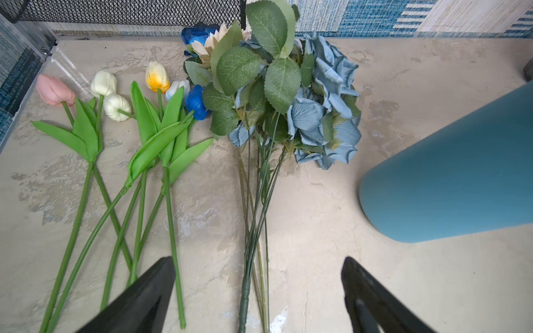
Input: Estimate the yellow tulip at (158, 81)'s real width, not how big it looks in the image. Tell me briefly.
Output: Roughly 3.2cm.
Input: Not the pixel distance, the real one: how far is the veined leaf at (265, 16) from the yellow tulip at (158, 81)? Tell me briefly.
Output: Just about 19.4cm.
